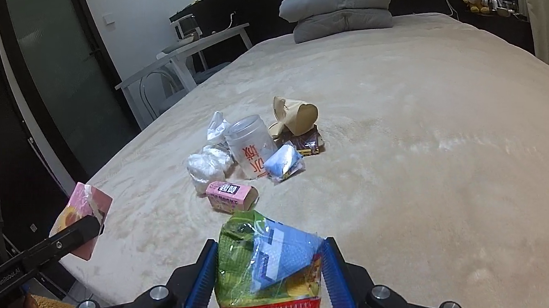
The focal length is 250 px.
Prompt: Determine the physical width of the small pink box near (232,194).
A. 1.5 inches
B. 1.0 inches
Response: A

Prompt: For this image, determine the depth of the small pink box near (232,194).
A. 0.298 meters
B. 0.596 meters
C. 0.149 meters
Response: A

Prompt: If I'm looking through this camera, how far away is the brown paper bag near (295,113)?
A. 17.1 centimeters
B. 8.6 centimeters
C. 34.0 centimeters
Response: C

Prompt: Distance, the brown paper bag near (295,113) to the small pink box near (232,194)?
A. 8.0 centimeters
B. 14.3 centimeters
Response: B

